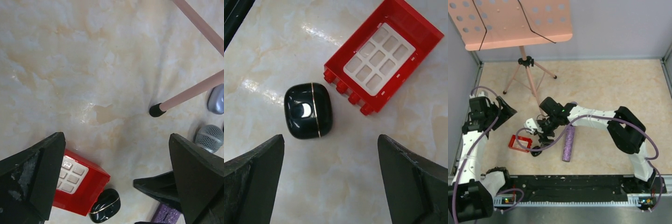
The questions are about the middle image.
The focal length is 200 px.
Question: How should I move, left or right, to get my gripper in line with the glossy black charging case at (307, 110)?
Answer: Confirmed: left.

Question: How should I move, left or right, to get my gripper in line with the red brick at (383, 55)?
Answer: Confirmed: right.

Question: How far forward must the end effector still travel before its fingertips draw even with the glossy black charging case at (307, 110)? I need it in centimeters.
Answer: Estimated 4.0 cm.

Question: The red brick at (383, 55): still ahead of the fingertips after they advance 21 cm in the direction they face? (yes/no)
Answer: no

